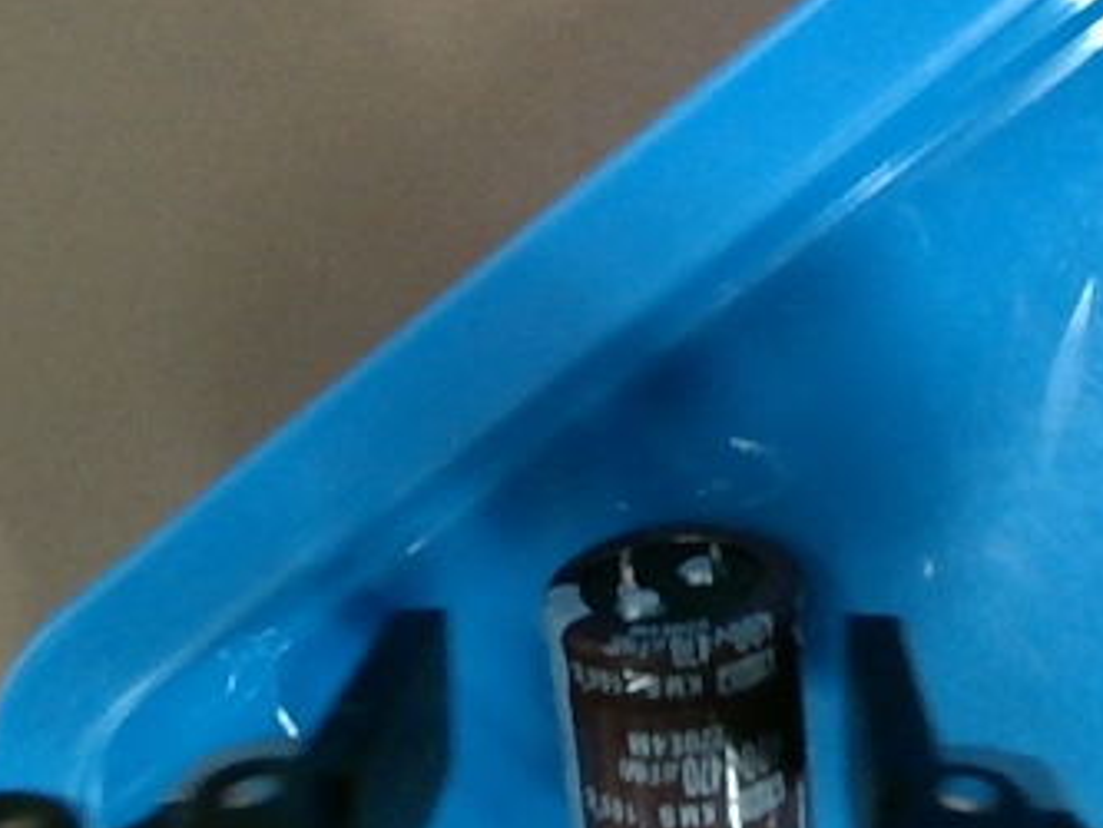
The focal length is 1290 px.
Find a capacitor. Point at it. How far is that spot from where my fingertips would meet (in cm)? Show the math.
Where the fingertips would meet: pixel (642, 724), depth ≈ 16.4 cm
Capacitor: pixel (670, 624), depth ≈ 13.9 cm
Ahead = object depth − fingertip depth = 13.9 − 16.4 = -2.5 cm
Right of the fingertips ≈ 0.5 cm
Down from the fingertips ≈ -2.0 cm
Distance = √(ahead² + right² + down²) = √((-2.5)² + 0.5² + (-2.0)²) = 3.2 cm
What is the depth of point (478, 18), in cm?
15.2
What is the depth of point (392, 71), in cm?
15.4
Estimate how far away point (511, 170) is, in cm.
15.6
